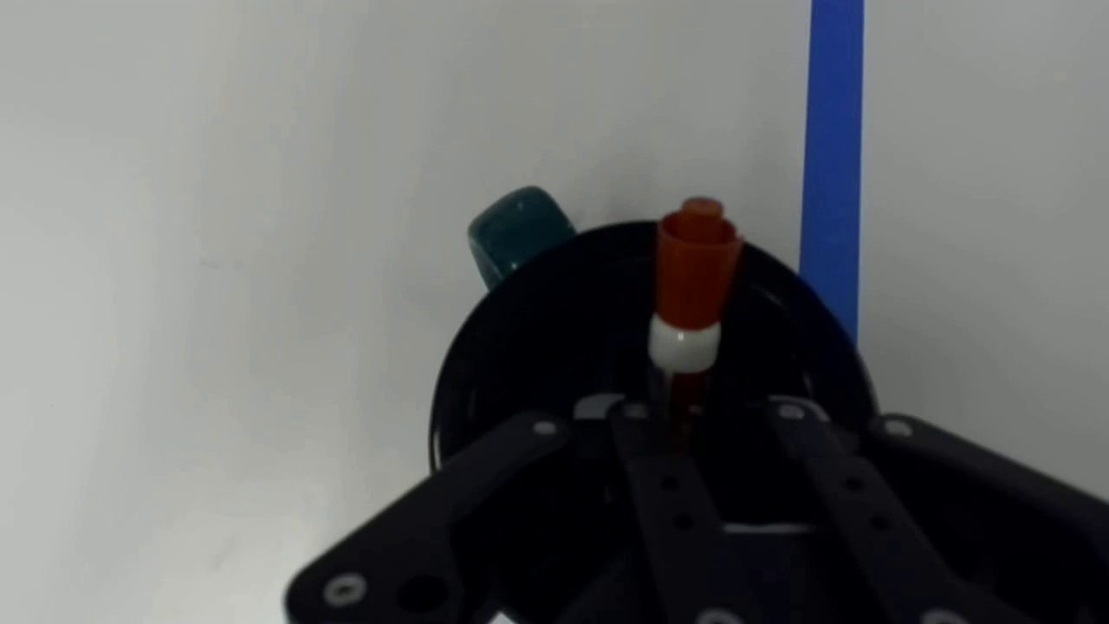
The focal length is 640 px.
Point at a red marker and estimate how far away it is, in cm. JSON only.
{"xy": [696, 277], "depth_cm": 13.0}
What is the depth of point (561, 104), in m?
0.27
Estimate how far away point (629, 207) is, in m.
0.26
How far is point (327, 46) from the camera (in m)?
0.28
